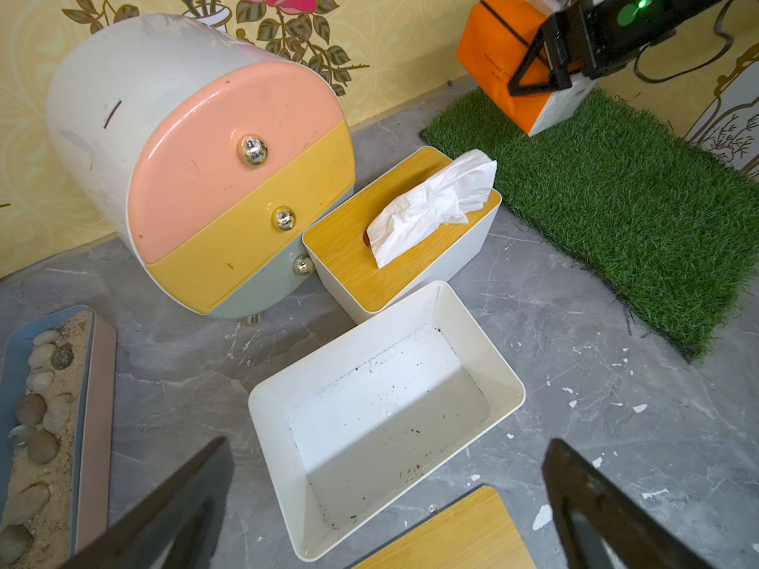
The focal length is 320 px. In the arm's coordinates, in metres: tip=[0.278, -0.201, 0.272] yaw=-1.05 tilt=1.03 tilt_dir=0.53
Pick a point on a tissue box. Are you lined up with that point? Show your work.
Tissue box: at (366, 287)
Where the gripper would land if lowered straight down: (384, 478)
Error right in the image ≈ -0.019 m
Error up in the image ≈ 0.152 m
Image right, in the arm's axes = (cos(yaw), sin(yaw)) = (cos(-1.05), sin(-1.05)) = (0.498, -0.867)
Image up, in the arm's axes = (-sin(yaw), cos(yaw)) = (0.867, 0.498)
Move = error right × image right + error up × image up = -0.019 × (0.498, -0.867) + 0.152 × (0.867, 0.498) = (0.122, 0.092) m
Goal = tip + move = (0.278, -0.201) + (0.122, 0.092) = (0.400, -0.109) m
Length of the move = √(0.122² + 0.092²) = 0.153 m
Lined up (within 0.02 m)? 0.153 ≥ 0.02, so no
